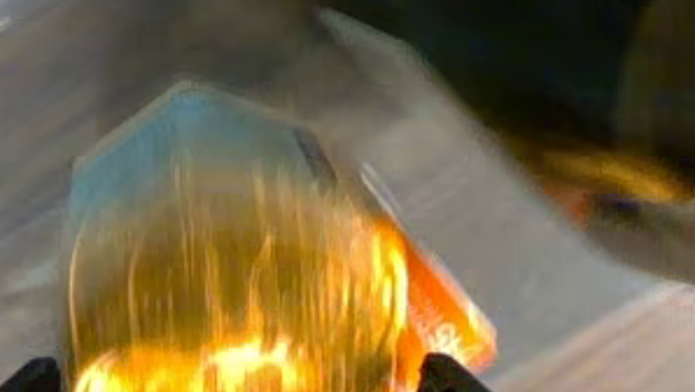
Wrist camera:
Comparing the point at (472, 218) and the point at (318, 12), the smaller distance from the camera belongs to the point at (318, 12).
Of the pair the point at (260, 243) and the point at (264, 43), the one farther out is the point at (264, 43).
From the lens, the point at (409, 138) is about 148 millimetres away.
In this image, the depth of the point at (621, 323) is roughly 174 millimetres.
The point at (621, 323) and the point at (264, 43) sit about 99 millimetres from each other.
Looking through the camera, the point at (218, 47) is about 132 millimetres away.
